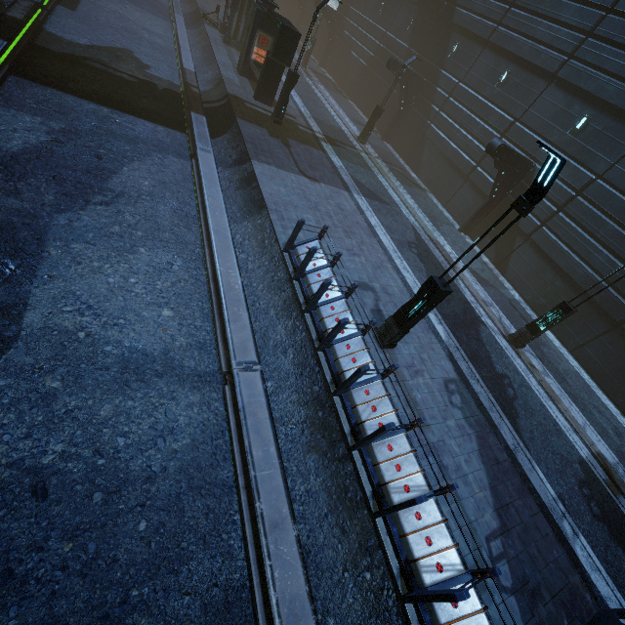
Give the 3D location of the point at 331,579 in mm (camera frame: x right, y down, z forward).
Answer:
(340, 4771, 5582)

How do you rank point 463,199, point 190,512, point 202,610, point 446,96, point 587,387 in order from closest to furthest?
point 202,610
point 190,512
point 587,387
point 463,199
point 446,96

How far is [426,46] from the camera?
24.3 metres

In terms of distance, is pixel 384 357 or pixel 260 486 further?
pixel 384 357

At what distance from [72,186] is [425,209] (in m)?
17.8

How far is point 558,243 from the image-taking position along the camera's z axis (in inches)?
628

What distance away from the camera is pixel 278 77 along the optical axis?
684 inches

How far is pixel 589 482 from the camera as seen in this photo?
31.0 ft

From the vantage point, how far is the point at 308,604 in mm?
4828

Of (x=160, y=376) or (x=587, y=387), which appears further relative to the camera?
(x=587, y=387)

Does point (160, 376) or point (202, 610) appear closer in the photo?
point (202, 610)

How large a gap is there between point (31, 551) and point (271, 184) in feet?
38.7

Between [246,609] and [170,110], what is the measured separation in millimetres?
18154

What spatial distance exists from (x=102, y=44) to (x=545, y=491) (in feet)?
85.7

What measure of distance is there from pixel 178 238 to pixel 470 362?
10.4 metres

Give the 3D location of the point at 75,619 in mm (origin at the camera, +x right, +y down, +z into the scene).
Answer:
(-3173, 4116, 4188)

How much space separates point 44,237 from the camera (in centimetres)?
755

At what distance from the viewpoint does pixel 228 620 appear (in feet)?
15.9

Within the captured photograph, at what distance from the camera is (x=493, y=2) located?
1964 cm

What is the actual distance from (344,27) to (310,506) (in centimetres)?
4444

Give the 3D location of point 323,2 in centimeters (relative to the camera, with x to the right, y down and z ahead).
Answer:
(49, -1363, 1374)

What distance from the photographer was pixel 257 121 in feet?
52.2

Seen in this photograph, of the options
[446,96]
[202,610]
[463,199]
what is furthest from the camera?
[446,96]
